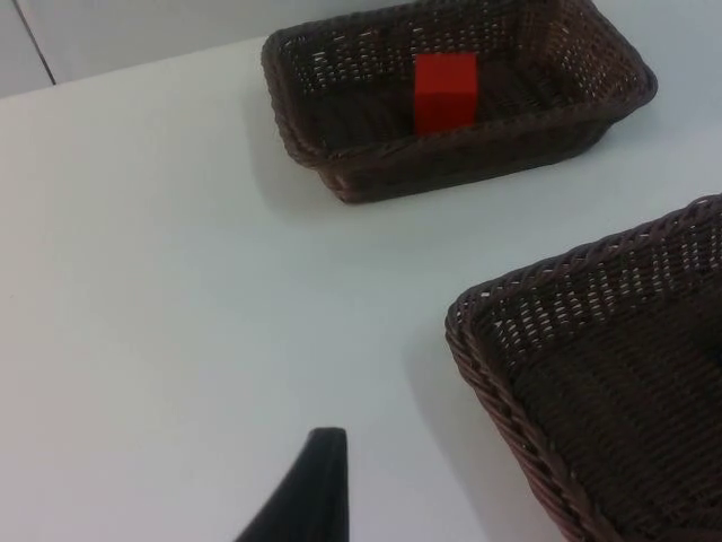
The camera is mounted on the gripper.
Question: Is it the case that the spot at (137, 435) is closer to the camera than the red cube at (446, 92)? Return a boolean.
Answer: true

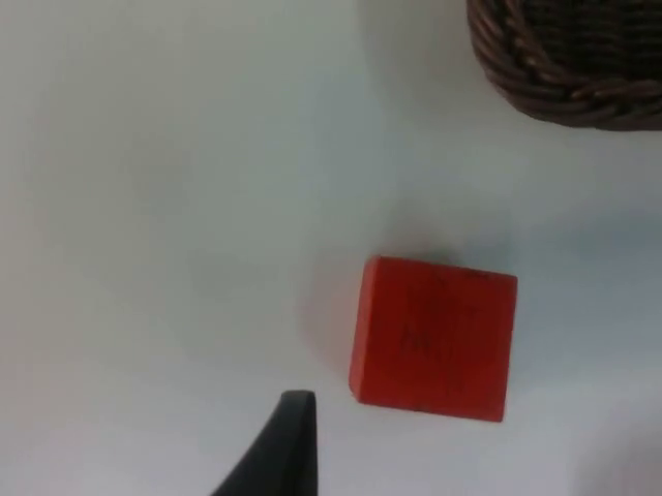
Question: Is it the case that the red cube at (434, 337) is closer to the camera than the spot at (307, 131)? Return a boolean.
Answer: true

